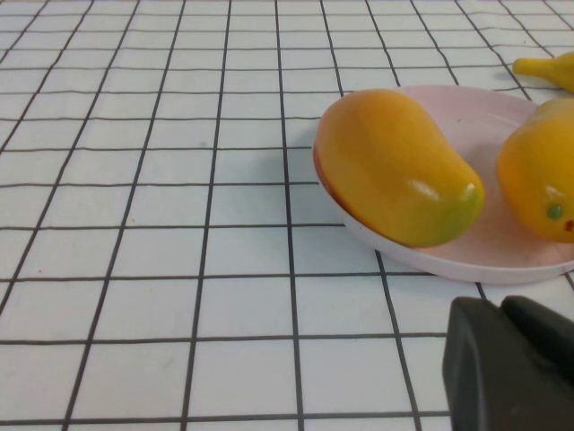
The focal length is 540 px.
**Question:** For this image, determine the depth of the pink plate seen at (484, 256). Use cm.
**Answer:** 29.4 centimeters

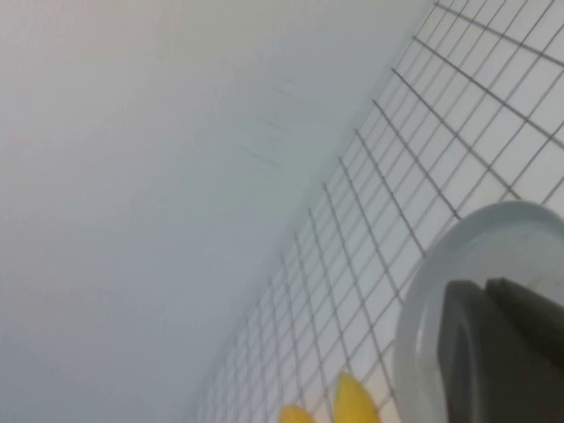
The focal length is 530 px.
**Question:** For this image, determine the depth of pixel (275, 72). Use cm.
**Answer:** 71.8 centimeters

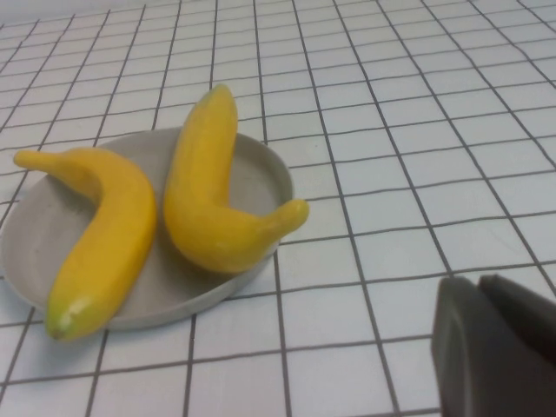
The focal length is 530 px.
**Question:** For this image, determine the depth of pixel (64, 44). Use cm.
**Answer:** 65.0 centimeters

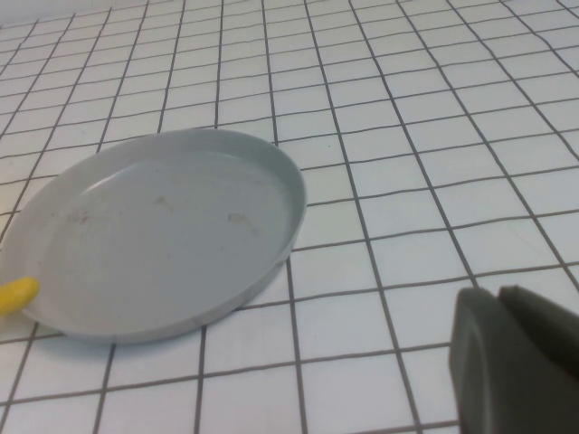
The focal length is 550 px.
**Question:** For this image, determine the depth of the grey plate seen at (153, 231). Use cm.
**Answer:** 36.3 centimeters

